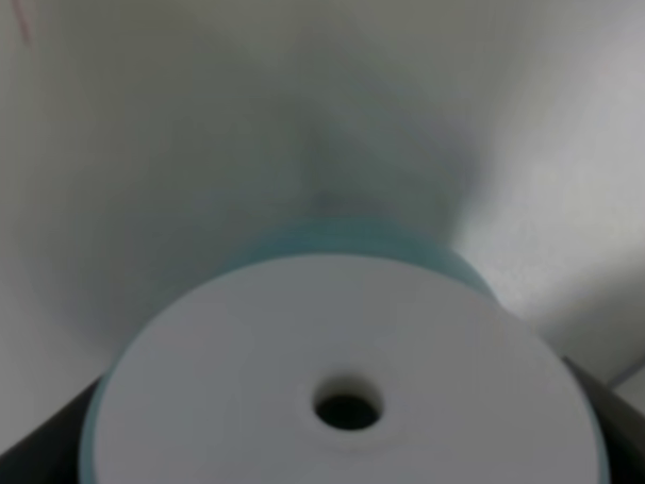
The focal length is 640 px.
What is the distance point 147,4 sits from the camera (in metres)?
0.137

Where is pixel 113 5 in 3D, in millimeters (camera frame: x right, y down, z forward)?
(-44, -50, 138)

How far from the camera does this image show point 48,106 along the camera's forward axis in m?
0.148

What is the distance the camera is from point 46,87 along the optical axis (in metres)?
0.146

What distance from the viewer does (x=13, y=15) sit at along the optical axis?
0.141 meters

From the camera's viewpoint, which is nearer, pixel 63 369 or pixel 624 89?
pixel 624 89

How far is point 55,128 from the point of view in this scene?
0.491ft

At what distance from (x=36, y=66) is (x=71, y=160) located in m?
0.022

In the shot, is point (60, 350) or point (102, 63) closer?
point (102, 63)

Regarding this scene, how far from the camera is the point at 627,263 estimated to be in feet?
0.505

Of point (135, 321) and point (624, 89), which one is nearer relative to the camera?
point (624, 89)

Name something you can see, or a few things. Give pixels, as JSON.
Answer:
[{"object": "pencil sharpener", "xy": [350, 368]}]

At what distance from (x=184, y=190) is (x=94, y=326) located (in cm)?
4.7

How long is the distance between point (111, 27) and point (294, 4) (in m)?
0.040

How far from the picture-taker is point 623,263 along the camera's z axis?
154 mm

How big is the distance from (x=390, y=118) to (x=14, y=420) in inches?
5.38

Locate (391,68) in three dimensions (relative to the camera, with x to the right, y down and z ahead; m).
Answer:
(0.015, -0.037, 0.139)

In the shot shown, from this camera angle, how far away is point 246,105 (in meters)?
0.144
